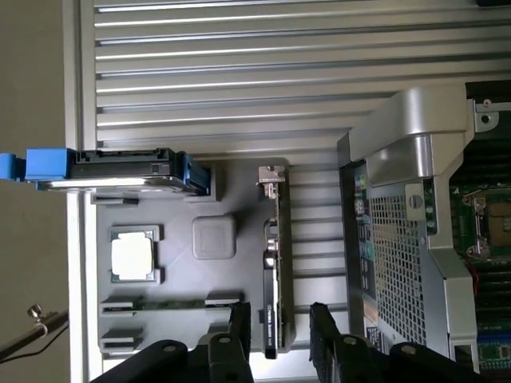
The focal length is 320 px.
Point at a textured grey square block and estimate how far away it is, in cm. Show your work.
Pixel: (213, 231)
Endpoints: (213, 216), (214, 259)
Apparent size = sqrt((214 - 213)^2 + (259 - 216)^2) = 43 px
Real size: about 2.8 cm
Distance from the camera = focal length * real size / apparent size = 320 * 2.8 / 43 = 20.8 cm
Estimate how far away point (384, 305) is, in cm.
28.0
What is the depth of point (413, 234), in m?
0.218
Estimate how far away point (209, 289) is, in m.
0.349
